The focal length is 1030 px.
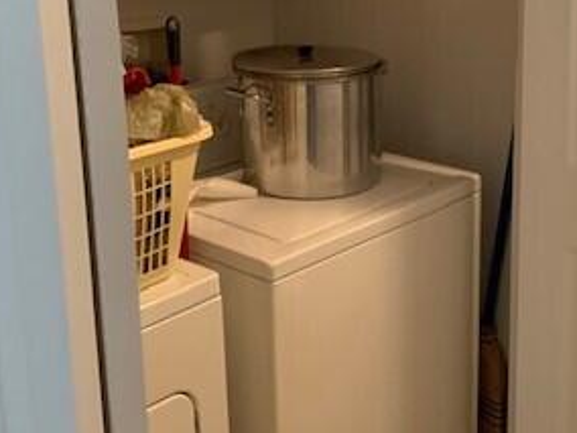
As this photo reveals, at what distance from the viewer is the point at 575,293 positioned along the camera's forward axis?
2077 mm

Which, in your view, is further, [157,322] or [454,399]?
[454,399]

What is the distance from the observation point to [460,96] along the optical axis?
2463 mm

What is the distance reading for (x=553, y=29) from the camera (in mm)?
1935

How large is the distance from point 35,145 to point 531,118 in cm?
138

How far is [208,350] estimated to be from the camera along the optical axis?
5.99ft

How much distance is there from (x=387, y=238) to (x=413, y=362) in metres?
0.32

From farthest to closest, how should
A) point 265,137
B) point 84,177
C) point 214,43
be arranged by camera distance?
point 214,43 > point 265,137 > point 84,177

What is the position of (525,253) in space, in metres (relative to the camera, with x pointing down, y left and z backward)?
(0.07, -0.49, -2.12)

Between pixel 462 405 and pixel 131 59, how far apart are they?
1100 mm

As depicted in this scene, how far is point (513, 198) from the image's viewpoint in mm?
2225

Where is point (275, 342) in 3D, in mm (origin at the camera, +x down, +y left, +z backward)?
(227, 24, -1893)

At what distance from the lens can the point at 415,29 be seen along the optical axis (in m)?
2.50

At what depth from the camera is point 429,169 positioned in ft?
7.58

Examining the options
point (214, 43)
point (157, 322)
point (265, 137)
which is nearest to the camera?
point (157, 322)

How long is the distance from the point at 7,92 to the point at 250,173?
4.62ft

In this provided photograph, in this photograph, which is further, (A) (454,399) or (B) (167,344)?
(A) (454,399)

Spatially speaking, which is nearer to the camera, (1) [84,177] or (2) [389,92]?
(1) [84,177]

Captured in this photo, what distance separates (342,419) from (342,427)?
2cm

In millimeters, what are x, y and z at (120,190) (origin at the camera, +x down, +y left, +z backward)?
(-24, 147, -906)

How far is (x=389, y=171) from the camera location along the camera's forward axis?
232 cm

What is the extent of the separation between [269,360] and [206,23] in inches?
37.9

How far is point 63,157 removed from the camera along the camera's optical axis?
33.0 inches
